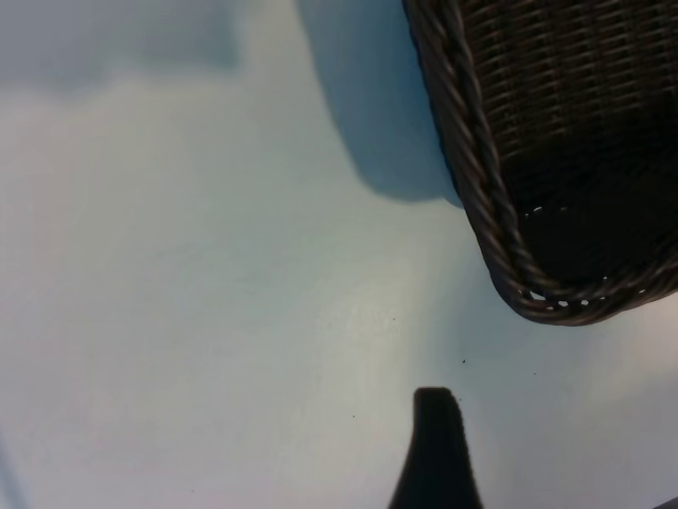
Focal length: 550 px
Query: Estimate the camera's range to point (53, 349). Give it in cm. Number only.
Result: 24.7
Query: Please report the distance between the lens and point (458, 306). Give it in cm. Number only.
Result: 28.8
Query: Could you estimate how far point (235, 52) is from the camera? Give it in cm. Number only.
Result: 23.1
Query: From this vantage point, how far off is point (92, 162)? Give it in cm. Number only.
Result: 23.0
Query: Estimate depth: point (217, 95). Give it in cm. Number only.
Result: 23.4
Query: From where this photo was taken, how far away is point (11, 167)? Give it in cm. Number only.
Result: 22.4
